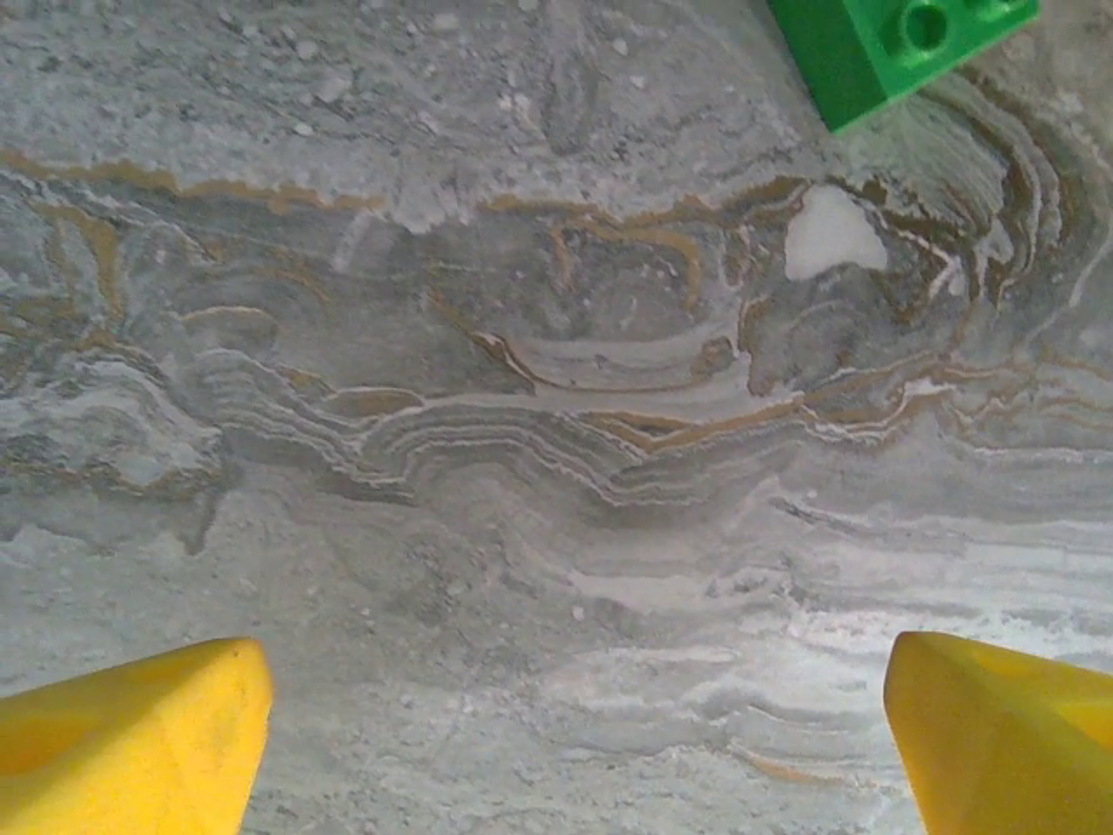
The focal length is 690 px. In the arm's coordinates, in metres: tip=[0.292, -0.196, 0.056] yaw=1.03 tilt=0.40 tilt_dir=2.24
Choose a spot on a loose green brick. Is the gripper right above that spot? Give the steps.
Loose green brick: pixel (896, 42)
Going straight down, the gripper lands at: (542, 582)
Gap right in the picture ~ 0.054 m
Gap up in the picture ~ 0.094 m
Picture right, in the arm's axes = (cos(yaw), sin(yaw)) = (cos(1.03), sin(1.03)) = (0.515, 0.857)
Picture up, in the arm's axes = (-sin(yaw), cos(yaw)) = (-0.857, 0.515)
Move = gap right * picture right + gap up * picture up = 0.054 * (0.515, 0.857) + 0.094 * (-0.857, 0.515) = (-0.053, 0.095) m
Target = tip + move = (0.292, -0.196) + (-0.053, 0.095) = (0.239, -0.101) m
Distance to move = sqrt((-0.053)**2 + 0.095**2) = 0.109 m
Lined up (within 0.02 m)? 0.109 >= 0.02, so no
